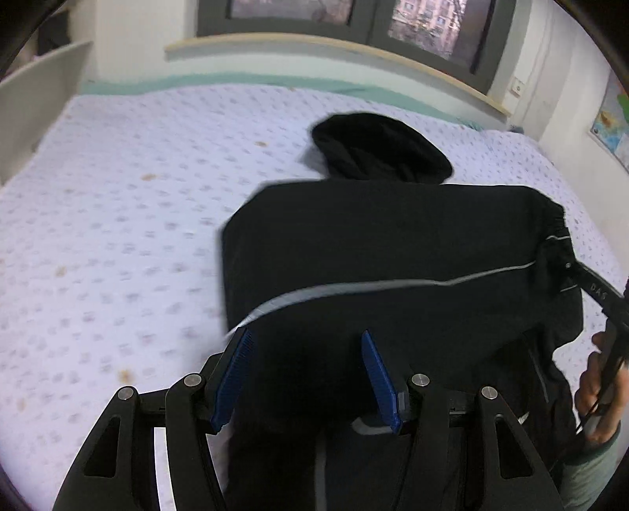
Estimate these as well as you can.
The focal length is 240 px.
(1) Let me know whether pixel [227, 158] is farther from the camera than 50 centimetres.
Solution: No
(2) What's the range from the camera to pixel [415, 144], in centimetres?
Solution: Approximately 33.7 centimetres
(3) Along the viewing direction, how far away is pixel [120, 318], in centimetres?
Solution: Approximately 17.9 centimetres
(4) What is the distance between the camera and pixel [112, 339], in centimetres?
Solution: Approximately 16.6 centimetres
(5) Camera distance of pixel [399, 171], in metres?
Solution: Approximately 0.376 metres
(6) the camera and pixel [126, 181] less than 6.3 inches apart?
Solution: No
